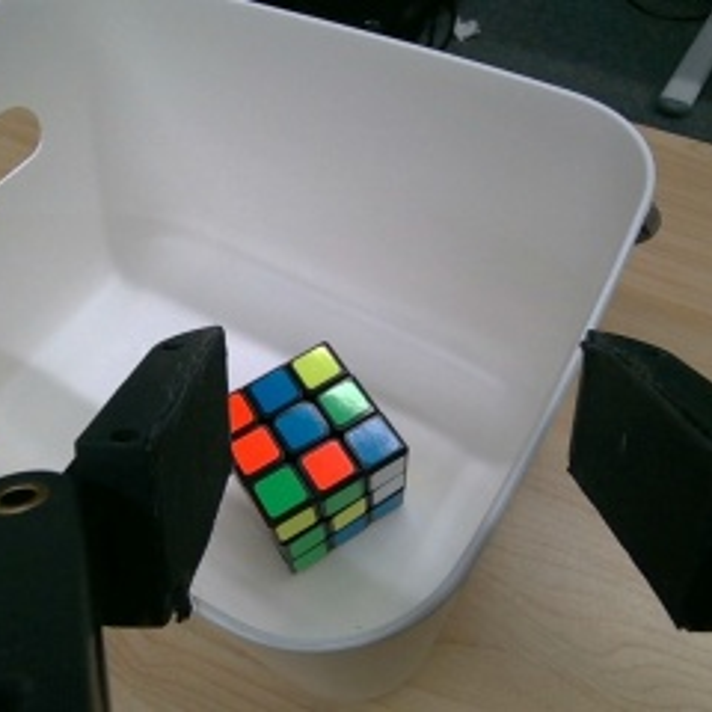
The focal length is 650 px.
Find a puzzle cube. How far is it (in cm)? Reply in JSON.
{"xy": [315, 443], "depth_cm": 23.4}
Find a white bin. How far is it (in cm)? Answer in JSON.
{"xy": [304, 185], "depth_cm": 30.3}
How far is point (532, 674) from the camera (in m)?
0.243
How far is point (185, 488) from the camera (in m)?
0.079
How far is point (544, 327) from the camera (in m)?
0.273
